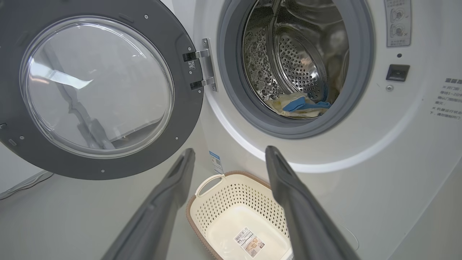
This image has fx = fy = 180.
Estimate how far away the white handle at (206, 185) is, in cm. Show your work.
Physical span ≈ 10.3 cm
Edge pixels: (195, 194), (222, 174)
Span in the image = √((222 - 195)² + (194 - 174)²) = 34 px
Depth = focal length × physical span / span in the image = 180 × 10.3 / 34 = 54.5 cm
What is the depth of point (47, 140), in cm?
34.5
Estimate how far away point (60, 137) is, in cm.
35.3
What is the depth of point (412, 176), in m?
0.251
